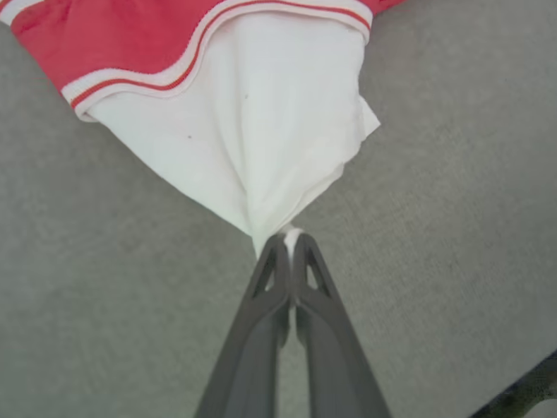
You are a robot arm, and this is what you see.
- Need depth of the point at (202, 95) from the camera.
- about 17.6 cm
- Please tell me the depth of the white sleeve seen at (255, 126) as seen from the camera.
- about 16.1 cm
- Say the depth of the point at (417, 370).
- about 20.1 cm
